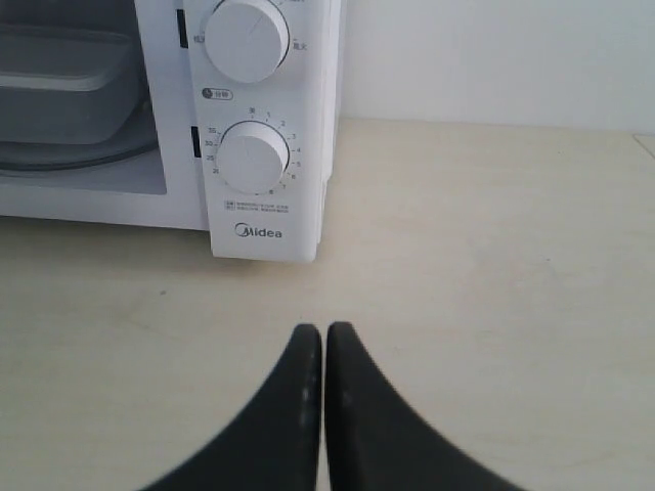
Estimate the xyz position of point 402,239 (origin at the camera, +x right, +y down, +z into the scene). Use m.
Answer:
(0.070, 0.013, 0.456)

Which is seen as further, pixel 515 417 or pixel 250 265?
pixel 250 265

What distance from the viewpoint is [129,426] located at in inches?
11.64

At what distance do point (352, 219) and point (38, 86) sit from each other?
0.951 ft

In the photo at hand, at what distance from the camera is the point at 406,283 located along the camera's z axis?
1.332 ft

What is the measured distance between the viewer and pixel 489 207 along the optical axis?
0.505 metres

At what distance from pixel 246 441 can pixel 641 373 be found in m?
0.353

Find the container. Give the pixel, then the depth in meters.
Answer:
(72, 91), 0.423 meters

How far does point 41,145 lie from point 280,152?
26.0cm

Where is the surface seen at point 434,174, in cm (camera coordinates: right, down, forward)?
(12.0, -5.6, 55.7)

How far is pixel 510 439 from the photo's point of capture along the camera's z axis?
0.971 ft

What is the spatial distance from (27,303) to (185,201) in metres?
0.136

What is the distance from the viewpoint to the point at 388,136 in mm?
636

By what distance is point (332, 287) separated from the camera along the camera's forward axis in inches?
15.70

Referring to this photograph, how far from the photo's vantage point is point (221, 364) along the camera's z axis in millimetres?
334

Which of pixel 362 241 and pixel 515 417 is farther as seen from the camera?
pixel 362 241

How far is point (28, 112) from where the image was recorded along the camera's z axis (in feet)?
1.428
